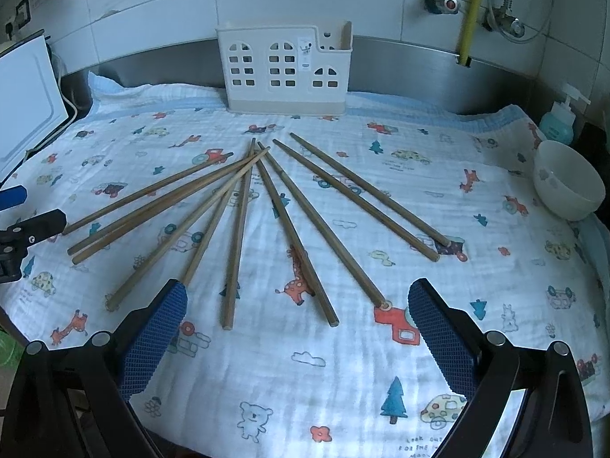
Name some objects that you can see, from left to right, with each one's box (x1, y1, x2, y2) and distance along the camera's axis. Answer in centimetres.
wooden chopstick: [67, 161, 245, 255]; 25.9 cm
wooden chopstick: [106, 148, 268, 311]; 18.2 cm
wooden chopstick: [182, 193, 232, 287]; 20.5 cm
white plastic basket: [217, 20, 352, 115]; 35.4 cm
wooden chopstick: [221, 138, 256, 330]; 18.8 cm
wooden chopstick: [257, 160, 340, 327]; 20.2 cm
wooden chopstick: [266, 153, 386, 307]; 19.6 cm
wooden chopstick: [274, 139, 440, 262]; 21.3 cm
wooden chopstick: [290, 132, 451, 248]; 25.6 cm

